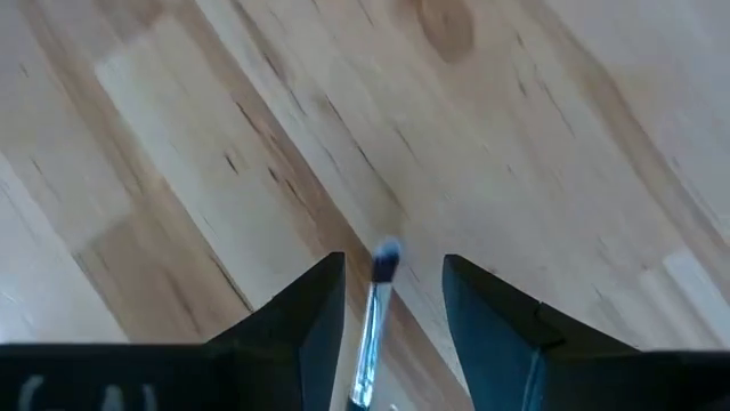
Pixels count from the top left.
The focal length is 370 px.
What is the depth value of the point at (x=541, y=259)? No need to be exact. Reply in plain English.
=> I'd say 122 mm.
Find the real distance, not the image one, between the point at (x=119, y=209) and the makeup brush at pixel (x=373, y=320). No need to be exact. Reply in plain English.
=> roughly 98 mm
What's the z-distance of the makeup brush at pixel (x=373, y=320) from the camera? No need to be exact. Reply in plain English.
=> It's roughly 125 mm from the lens.
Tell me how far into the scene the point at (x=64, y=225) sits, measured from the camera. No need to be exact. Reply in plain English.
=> About 131 mm.
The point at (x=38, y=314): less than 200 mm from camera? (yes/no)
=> yes
